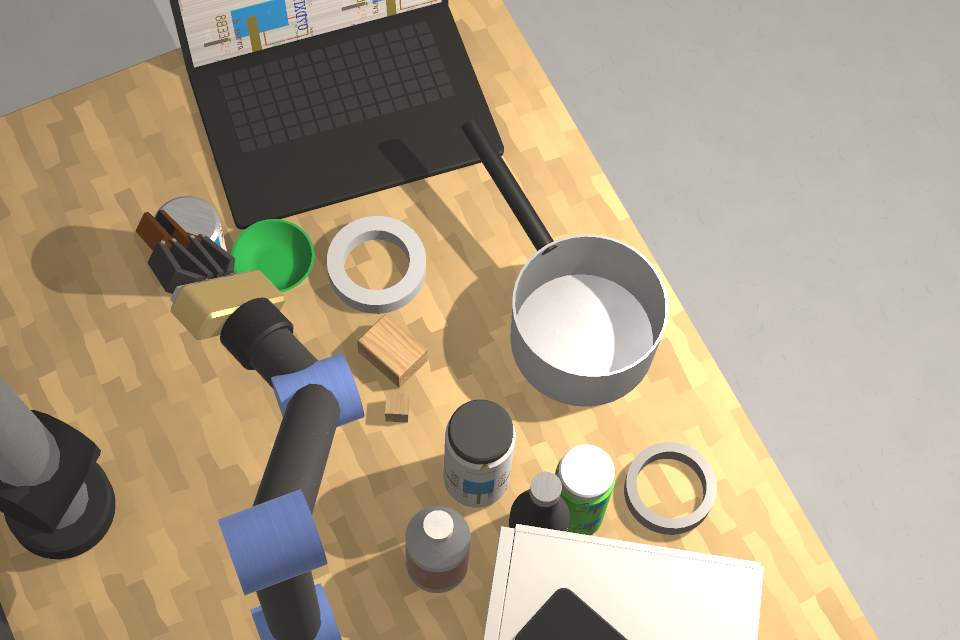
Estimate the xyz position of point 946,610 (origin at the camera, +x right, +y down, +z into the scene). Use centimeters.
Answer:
(74.1, 46.1, 270.5)

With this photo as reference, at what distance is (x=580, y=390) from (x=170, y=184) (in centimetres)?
54.7

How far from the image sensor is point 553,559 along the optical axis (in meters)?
1.610

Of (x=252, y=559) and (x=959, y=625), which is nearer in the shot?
(x=252, y=559)

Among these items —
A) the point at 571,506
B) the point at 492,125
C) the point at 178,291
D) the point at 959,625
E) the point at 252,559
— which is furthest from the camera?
the point at 959,625

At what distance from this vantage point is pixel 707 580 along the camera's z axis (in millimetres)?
1606

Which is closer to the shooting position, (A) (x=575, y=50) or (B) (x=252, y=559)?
(B) (x=252, y=559)

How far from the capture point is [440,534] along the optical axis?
5.555 ft

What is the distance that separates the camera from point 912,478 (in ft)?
9.167

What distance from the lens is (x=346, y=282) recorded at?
1.927 metres

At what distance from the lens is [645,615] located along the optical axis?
62.63 inches

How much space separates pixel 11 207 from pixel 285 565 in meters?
0.827

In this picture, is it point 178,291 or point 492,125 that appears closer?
point 178,291

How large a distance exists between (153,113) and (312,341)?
1.169 ft

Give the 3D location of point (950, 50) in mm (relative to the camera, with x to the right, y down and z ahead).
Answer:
(866, -496, 3137)

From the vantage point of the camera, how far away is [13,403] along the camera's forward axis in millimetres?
1587

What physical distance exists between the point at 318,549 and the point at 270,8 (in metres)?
0.873

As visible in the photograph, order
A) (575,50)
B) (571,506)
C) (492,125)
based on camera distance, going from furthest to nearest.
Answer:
1. (575,50)
2. (492,125)
3. (571,506)

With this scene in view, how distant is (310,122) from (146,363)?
0.352m

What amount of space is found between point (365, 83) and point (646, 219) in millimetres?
1026

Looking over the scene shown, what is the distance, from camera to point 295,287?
194.9 centimetres

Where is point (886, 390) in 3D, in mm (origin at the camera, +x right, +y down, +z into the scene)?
(682, 118, 2856)

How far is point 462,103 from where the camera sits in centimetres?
204.2
